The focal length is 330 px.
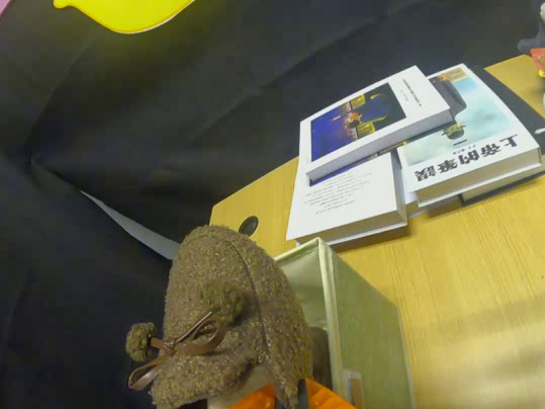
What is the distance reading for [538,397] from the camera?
0.177 meters

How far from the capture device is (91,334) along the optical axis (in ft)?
2.330

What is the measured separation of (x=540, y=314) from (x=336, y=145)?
0.360m

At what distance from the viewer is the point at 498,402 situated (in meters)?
0.203

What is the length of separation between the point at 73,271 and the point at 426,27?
3.446ft

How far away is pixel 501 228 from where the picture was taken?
314 millimetres

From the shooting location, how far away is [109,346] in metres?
0.733

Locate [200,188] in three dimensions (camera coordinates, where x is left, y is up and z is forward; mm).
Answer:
(192, 52, 879)

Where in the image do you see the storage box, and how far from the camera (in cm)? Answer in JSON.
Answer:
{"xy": [360, 321], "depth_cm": 23.9}

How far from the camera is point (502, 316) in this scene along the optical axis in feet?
0.843

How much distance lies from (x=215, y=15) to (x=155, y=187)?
53.9 cm

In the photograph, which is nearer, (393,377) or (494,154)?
(393,377)

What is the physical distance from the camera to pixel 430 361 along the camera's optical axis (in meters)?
0.281

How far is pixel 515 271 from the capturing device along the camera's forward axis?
0.274 metres

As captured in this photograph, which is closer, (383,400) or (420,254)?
(383,400)

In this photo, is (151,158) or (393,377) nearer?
(393,377)

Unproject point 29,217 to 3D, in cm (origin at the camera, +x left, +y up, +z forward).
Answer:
(64.0, -0.6, 70.8)

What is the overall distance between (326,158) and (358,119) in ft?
0.288

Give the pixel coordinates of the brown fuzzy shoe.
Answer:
(234,321)
